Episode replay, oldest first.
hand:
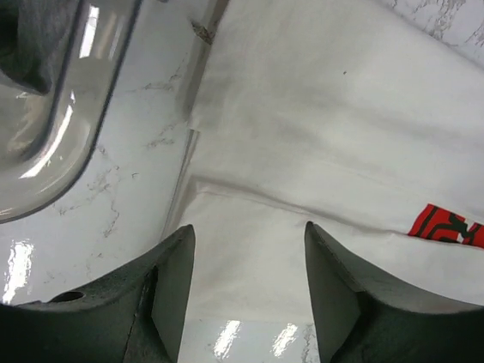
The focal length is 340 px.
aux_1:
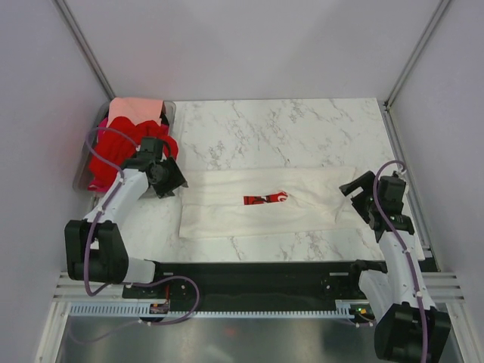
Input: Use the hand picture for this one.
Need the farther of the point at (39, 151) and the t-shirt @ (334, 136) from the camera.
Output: The t-shirt @ (334, 136) lies farther out.
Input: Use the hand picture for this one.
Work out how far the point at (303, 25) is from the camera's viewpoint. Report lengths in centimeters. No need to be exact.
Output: The depth is 20cm.
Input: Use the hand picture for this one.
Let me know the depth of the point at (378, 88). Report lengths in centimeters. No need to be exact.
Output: It's about 23cm away.
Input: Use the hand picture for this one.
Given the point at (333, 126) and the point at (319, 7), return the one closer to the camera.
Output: Going with the point at (319, 7).
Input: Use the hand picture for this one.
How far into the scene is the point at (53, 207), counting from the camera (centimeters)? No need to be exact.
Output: It's about 21cm away.
